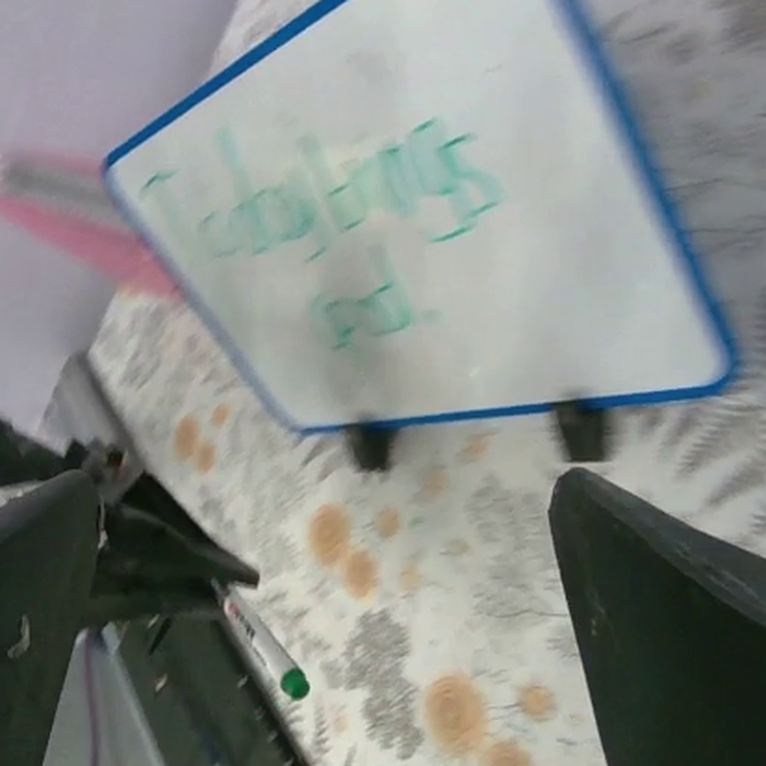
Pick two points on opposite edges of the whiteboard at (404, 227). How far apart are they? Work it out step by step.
Real size: about 21.1 cm
Endpoints: (308, 11), (488, 416)
Size in pixels = sqrt((488 - 308)^2 + (416 - 11)^2) = 443 px
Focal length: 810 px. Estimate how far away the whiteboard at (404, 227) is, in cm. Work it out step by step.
Depth = focal length * real size / size in pixels = 810 * 21.1 / 443 = 38.6 cm
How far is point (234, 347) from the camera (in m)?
0.508
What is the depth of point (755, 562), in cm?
9.9
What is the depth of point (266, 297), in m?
0.457
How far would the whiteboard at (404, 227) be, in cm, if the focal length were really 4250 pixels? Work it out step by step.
Depth = focal length * real size / size in pixels = 4250 * 21.1 / 443 = 202.4 cm
